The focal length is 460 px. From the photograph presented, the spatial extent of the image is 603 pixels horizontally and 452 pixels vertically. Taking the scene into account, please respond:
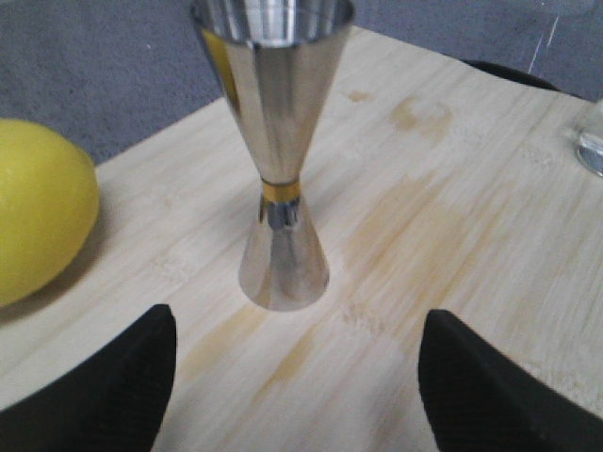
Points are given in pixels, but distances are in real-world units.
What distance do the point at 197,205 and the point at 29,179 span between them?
0.084 metres

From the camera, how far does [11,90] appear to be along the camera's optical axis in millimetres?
353

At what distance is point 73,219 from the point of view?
0.184m

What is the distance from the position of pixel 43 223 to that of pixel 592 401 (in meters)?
0.211

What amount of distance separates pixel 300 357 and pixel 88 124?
0.770ft

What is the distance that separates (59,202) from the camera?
0.583 ft

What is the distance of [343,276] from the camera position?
8.25 inches

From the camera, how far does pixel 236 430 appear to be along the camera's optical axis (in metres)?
0.160

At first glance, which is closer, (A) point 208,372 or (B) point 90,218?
(A) point 208,372

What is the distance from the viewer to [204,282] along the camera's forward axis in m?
0.205

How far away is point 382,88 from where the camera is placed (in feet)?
1.089

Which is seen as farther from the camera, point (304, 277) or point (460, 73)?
point (460, 73)

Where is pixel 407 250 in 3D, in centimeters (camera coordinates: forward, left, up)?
(22.2, -5.0, -2.0)

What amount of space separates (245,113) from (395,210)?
12.6 centimetres

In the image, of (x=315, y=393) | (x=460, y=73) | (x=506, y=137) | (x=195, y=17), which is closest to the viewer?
(x=195, y=17)

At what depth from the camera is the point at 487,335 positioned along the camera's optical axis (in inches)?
7.46

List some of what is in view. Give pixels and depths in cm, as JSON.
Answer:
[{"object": "jigger", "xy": [273, 142], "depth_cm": 14.5}]

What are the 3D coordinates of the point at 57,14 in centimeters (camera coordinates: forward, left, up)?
(45.5, 23.7, 18.7)
